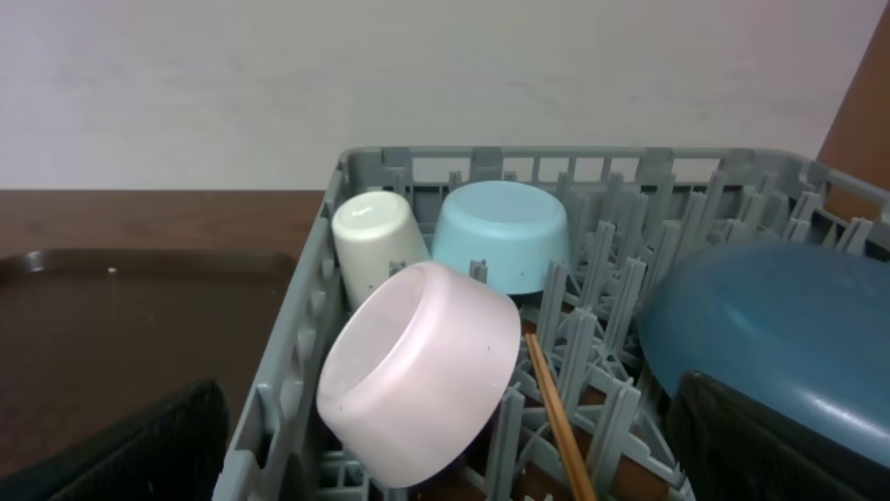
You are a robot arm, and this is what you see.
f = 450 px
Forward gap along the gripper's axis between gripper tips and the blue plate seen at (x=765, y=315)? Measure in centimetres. roughly 11.7 centimetres
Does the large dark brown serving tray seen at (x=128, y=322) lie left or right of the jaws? left
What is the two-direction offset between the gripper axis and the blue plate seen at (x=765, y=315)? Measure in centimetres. right by 16.0 centimetres, down by 5.1 centimetres
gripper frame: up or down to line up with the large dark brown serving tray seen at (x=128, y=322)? down
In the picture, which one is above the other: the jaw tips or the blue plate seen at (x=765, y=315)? the blue plate seen at (x=765, y=315)
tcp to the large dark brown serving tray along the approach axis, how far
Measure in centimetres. roughly 23.7 centimetres
